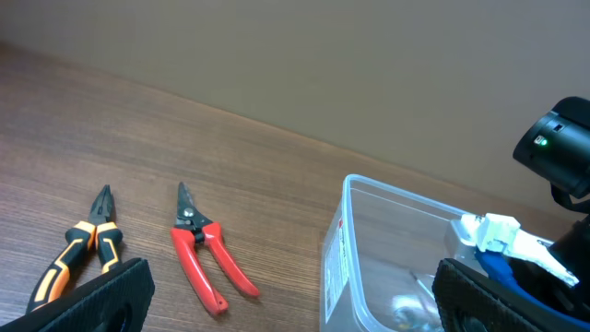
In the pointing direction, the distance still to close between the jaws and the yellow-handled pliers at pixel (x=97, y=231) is 13.8 centimetres.
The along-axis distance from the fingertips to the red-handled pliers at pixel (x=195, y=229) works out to 17.7 centimetres.
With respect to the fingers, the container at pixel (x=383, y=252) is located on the right.
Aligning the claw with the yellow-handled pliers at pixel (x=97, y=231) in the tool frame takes 17.4 centimetres to the left and 9.3 centimetres down.
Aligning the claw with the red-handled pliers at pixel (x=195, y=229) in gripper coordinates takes 10.3 centimetres to the left and 12.1 centimetres down.
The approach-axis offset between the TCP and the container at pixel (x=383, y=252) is 21.2 centimetres.
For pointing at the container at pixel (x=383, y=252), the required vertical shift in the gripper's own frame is down.
